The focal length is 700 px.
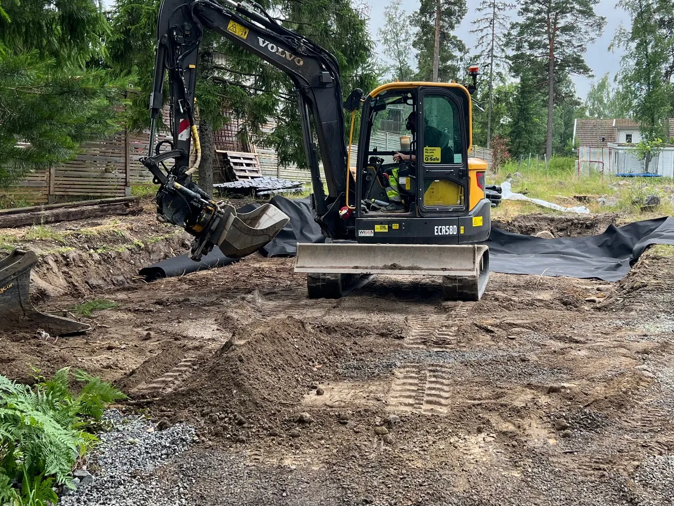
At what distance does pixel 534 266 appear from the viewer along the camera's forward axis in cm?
1108

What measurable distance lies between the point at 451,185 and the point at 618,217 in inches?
373

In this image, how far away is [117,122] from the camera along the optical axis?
4.72m

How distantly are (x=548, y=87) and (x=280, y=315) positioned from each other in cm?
3688

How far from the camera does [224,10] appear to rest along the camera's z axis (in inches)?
308

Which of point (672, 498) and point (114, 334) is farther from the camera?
point (114, 334)

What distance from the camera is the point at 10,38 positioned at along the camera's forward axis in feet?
14.0

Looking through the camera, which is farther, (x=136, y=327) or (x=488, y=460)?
(x=136, y=327)

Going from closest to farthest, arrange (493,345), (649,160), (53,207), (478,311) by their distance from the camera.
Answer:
(493,345) → (478,311) → (53,207) → (649,160)

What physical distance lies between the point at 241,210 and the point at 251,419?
573 cm

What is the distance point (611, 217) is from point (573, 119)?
63.8 metres

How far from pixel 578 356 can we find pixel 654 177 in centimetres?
2760

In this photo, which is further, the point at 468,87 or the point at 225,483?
the point at 468,87

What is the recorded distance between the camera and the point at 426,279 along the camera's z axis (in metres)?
9.64

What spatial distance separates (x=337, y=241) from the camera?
8.92 m

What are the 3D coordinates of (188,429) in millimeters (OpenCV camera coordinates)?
(-919, 1099, 4496)

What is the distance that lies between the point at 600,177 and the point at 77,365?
24109mm

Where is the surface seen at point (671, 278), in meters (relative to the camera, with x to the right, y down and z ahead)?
(4.45, 0.34, 8.99)

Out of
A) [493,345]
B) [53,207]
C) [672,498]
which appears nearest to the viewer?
[672,498]

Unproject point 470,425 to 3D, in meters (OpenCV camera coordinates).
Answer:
(0.86, 1.10, 4.46)

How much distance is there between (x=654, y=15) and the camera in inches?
1591

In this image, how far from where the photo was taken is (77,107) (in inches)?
141

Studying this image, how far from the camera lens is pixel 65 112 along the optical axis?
3.54 meters
